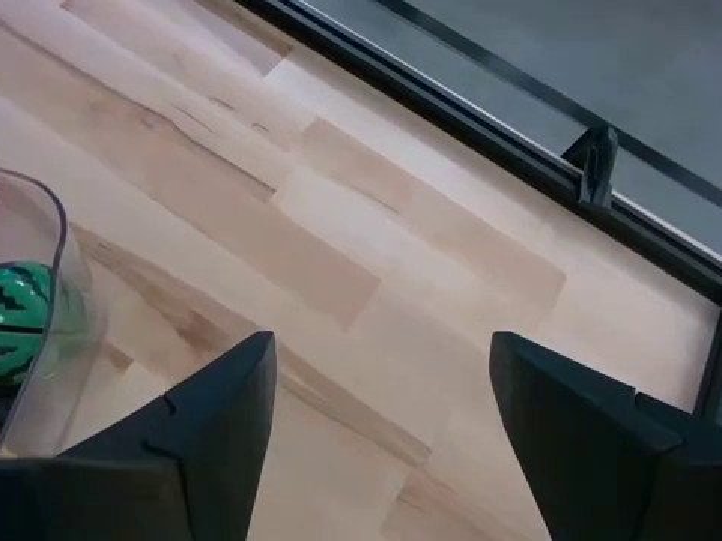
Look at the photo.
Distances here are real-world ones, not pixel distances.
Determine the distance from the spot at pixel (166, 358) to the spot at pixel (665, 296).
35.6 cm

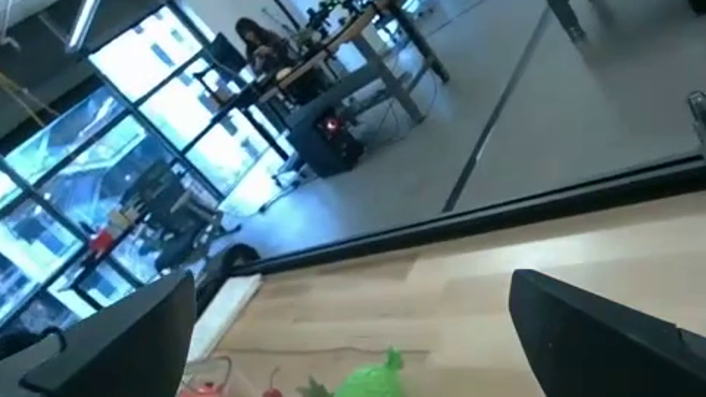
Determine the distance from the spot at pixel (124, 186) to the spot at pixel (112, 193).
11.4 cm

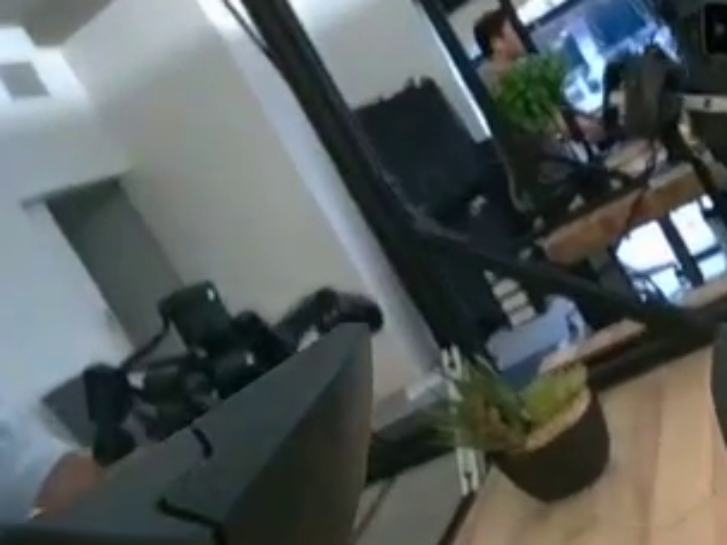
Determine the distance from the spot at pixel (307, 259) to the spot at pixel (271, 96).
81.7 cm

